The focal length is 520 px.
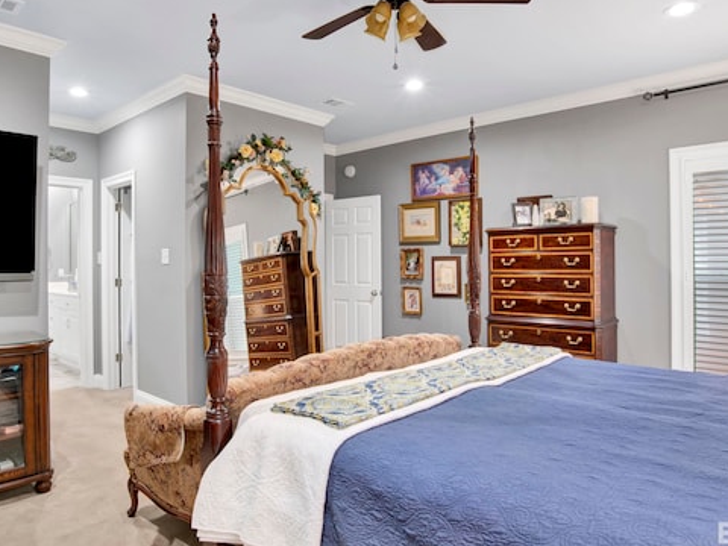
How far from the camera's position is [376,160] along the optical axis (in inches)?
234

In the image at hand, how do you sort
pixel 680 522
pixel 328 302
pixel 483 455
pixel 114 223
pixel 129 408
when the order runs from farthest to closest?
pixel 328 302
pixel 114 223
pixel 129 408
pixel 483 455
pixel 680 522

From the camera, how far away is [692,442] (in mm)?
1605

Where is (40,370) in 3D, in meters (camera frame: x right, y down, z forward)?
(-1.82, 0.55, 2.79)

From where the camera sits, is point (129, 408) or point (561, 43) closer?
point (129, 408)

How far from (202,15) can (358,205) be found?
3.04 m

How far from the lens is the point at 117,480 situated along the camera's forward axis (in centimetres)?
303

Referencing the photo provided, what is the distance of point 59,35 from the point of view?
3.05m

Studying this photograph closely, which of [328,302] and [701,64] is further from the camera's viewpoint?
[328,302]

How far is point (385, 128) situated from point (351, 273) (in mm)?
1622

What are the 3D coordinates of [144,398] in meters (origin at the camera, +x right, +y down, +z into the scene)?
(-1.91, 1.09, 4.40)

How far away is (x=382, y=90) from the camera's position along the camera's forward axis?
14.1 feet

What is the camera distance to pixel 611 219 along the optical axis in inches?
172

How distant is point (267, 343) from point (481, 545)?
11.8 feet

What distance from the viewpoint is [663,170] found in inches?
163

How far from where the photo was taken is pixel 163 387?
13.7ft

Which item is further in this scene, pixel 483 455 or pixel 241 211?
pixel 241 211

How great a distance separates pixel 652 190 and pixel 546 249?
3.09ft

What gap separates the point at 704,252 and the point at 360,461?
3590 mm

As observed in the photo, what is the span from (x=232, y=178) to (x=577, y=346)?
3026 mm

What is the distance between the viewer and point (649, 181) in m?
4.19

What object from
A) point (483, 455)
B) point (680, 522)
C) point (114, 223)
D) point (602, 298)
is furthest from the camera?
point (114, 223)

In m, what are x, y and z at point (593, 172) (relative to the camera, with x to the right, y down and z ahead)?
(1.92, -0.85, 4.46)
